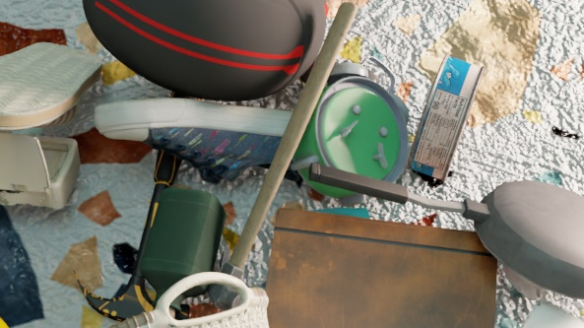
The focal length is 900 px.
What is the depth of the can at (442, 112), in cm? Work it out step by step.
Edges: (463, 60), (423, 177)
Actual size across the line of sight ≈ 13.4 cm
Size in pixels = √((463 − 423)² + (177 − 60)²) = 124 px
Depth = focal length × actual size / size in pixels = 900 × 13.4 / 124 = 97.3 cm
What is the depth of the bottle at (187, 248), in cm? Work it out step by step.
Edges: (183, 187), (157, 297)
Actual size across the line of sight ≈ 11.2 cm
Size in pixels = √((183 − 157)² + (297 − 187)²) = 113 px
Depth = focal length × actual size / size in pixels = 900 × 11.2 / 113 = 89.2 cm
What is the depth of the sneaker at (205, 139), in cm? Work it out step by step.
Edges: (94, 124), (278, 145)
Actual size across the line of sight ≈ 19.4 cm
Size in pixels = √((278 − 94)² + (145 − 124)²) = 185 px
Depth = focal length × actual size / size in pixels = 900 × 19.4 / 185 = 94.4 cm
